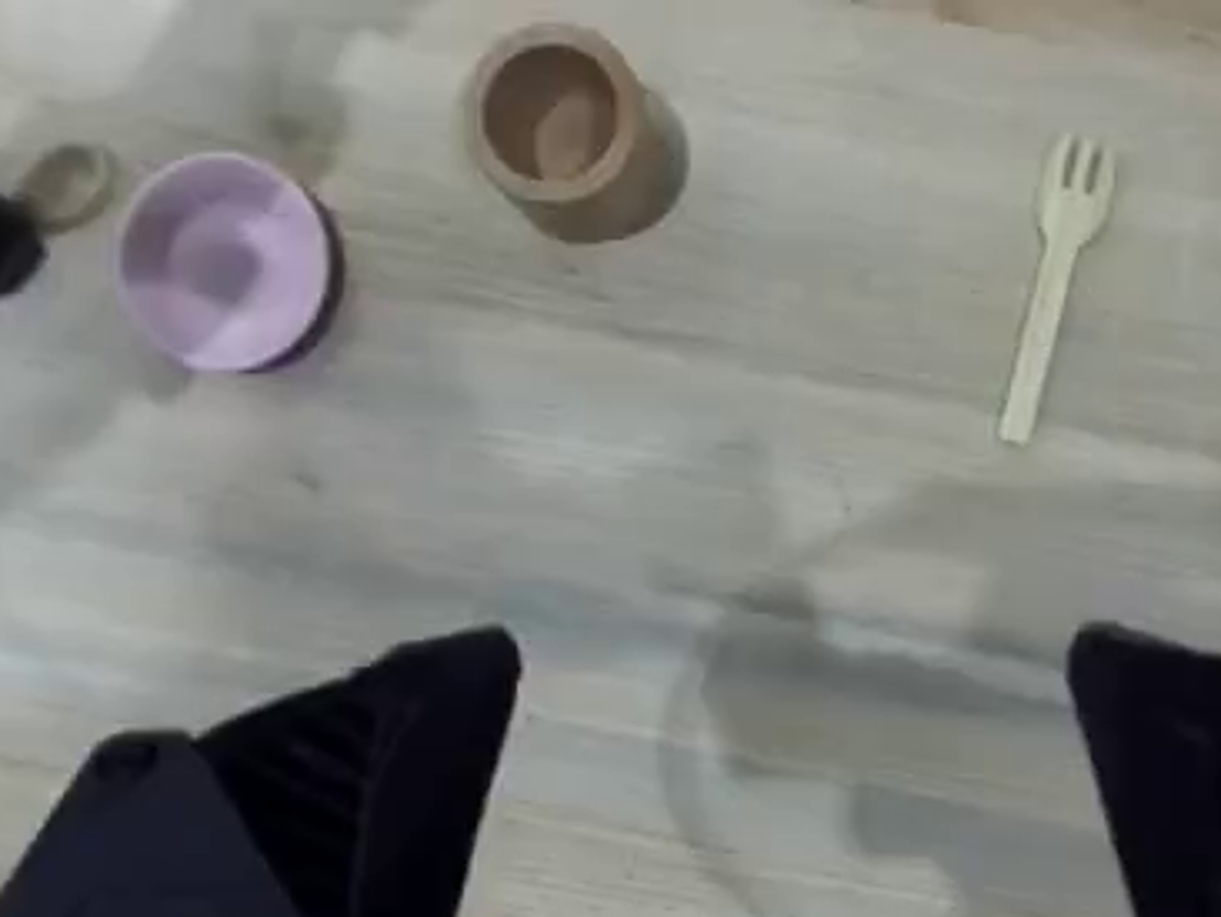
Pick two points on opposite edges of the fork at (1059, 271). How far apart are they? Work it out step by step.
Actual span ≈ 11.4 cm
Edges: (1025, 444), (1087, 137)
Apparent span = √((1087 − 1025)² + (444 − 137)²) = 313 px
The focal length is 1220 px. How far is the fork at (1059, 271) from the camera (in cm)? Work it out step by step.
Depth = focal length × actual span / apparent span = 1220 × 11.4 / 313 = 44.4 cm
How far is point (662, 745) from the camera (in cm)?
46.1
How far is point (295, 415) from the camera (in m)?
0.46
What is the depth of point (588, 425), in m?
0.46
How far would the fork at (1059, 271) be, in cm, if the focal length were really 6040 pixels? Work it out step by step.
Depth = focal length × actual span / apparent span = 6040 × 11.4 / 313 = 220.0 cm
